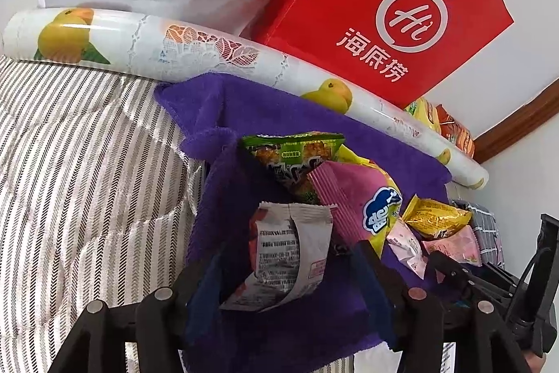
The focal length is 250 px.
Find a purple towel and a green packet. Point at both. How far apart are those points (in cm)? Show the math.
Purple towel: at (245, 352), depth ≈ 10.3 cm
Green packet: at (290, 157), depth ≈ 17.2 cm
Difference across the image ≈ 10.5 cm
Depth difference = 17.2 - 10.3 = 6.9 cm
Straight-line distance = √(difference across the image² + depth difference²) = √(10.5² + 6.9²) = 12.6 cm
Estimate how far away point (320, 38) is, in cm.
22.8
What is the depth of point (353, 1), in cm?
18.7
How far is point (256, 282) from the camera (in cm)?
10.9
